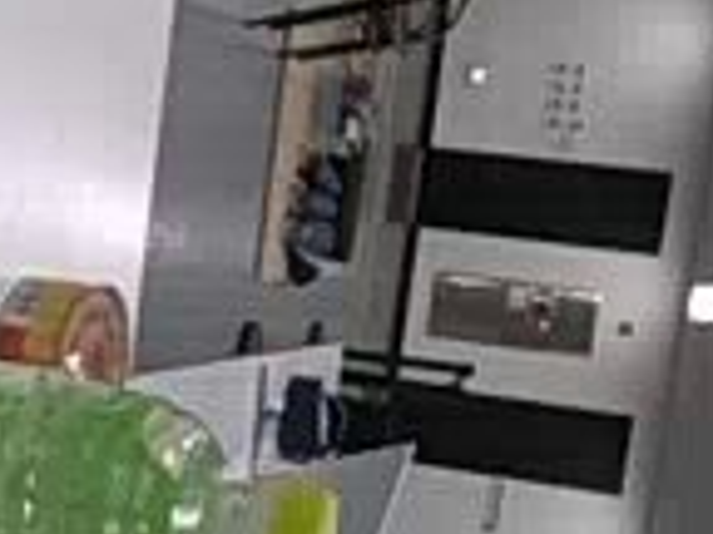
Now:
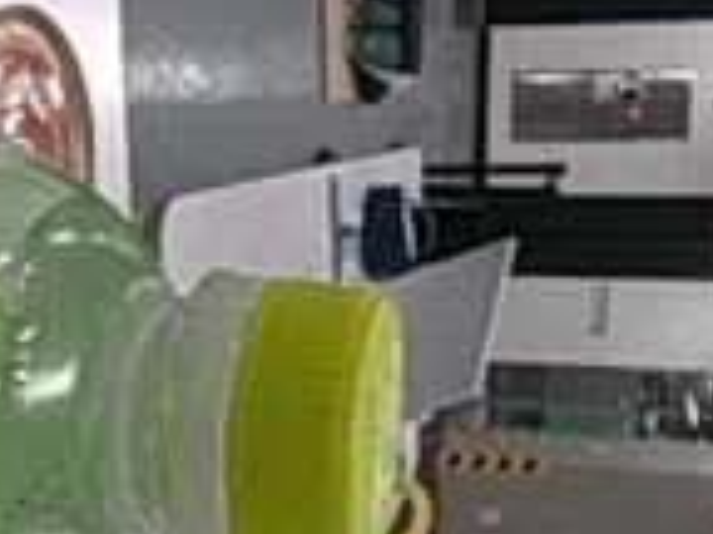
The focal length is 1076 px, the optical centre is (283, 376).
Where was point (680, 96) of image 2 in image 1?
[587, 316]
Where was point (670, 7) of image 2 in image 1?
[585, 234]
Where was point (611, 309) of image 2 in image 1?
[503, 507]
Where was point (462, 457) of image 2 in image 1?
out of view
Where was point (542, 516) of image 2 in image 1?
out of view
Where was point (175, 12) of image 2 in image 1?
hidden
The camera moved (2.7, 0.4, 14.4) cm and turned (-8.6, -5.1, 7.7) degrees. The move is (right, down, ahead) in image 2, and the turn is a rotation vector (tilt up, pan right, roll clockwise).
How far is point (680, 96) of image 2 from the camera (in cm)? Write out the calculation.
Same point in image 1: (587, 316)
Lens distortion: small
Corrected for the turn = (587, 316) rotated by (8.6, 5.1, -7.7) degrees = (679, 98)
Shift in y = 98 - 96 = 2 px, too small to triangulate
Depth: about 1029.0 cm
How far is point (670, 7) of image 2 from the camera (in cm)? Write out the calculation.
Same point in image 1: (585, 234)
Lens distortion: small
Corrected for the turn = (585, 234) rotated by (8.6, 5.1, -7.7) degrees = (669, 9)
Shift in y = 9 - 7 = 2 px, too small to triangulate
Depth: about 1010.4 cm
